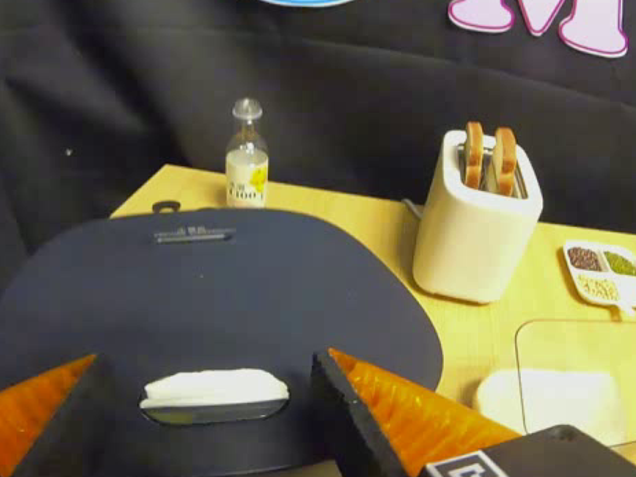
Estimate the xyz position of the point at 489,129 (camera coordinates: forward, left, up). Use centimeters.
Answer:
(69.4, -30.2, 19.5)

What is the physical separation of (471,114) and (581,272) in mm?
341

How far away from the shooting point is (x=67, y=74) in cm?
68.6

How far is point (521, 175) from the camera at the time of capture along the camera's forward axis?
50.5 centimetres

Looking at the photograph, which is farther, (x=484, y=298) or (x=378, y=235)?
(x=378, y=235)

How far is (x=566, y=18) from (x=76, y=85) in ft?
2.99

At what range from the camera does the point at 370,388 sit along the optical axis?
13.5cm

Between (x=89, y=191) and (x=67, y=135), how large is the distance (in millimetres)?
154

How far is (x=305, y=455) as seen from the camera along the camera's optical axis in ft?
0.46

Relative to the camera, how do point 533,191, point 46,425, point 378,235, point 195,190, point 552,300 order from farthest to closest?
point 195,190 > point 378,235 > point 552,300 > point 533,191 > point 46,425

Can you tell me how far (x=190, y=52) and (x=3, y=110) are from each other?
43.9cm

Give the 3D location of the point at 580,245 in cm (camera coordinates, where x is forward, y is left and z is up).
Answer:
(64.3, -44.4, -3.1)

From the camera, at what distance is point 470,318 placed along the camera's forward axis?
522mm

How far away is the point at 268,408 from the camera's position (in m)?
0.15

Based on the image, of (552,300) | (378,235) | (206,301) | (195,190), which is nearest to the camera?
(206,301)

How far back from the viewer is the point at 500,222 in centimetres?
44.6

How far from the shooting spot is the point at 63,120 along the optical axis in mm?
739

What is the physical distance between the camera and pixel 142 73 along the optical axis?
2.254ft

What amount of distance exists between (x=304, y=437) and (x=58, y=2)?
2.891ft

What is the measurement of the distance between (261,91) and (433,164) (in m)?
0.33

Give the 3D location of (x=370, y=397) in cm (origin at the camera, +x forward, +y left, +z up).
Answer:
(12.8, -1.8, -5.6)

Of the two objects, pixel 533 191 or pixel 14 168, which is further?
pixel 14 168

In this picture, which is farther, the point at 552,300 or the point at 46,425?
the point at 552,300
